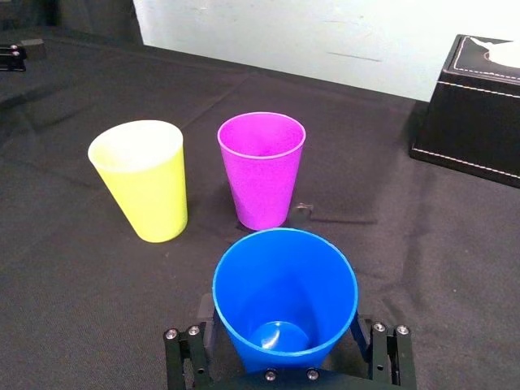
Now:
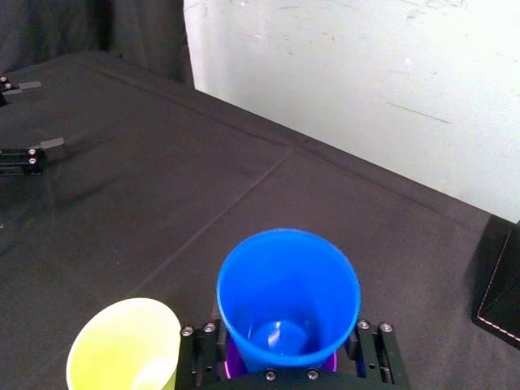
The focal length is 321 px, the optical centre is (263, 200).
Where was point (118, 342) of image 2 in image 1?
[124, 165]
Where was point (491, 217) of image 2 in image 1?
[416, 101]
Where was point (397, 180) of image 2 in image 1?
[341, 86]
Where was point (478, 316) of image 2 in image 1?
[413, 148]
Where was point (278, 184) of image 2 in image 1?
[240, 97]
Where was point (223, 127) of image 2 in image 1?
[183, 67]
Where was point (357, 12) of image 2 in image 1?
out of view
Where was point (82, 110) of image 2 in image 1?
[41, 66]
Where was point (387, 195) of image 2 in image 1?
[333, 96]
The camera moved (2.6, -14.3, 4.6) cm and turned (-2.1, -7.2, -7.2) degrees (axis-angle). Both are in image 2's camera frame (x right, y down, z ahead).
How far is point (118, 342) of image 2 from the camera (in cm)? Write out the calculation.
In image 1: (124, 165)
Lens distortion: small
Corrected for the turn = (124, 165) rotated by (2.1, 7.2, 7.2) degrees = (175, 141)
Disparity in y = 141 − 342 = -201 px
Pixels from centre = 141 − 200 = -59 px
Depth = (focal length × move down − pixels from centre × move ahead) / disparity = (321 × (-14.3) − (-59) × 4.6) / (-201) = (-4590.3 − (-271.4)) / (-201) = -4318.9 / (-201) = 21.5 cm
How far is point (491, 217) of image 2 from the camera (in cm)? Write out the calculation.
In image 1: (416, 101)
Lens distortion: small
Corrected for the turn = (416, 101) rotated by (2.1, 7.2, 7.2) degrees = (484, 104)
Disparity in y = 104 − 217 = -113 px
Pixels from centre = 104 − 200 = -96 px
Depth = (focal length × move down − pixels from centre × move ahead) / disparity = (321 × (-14.3) − (-96) × 4.6) / (-113) = (-4590.3 − (-441.6)) / (-113) = -4148.7 / (-113) = 36.7 cm
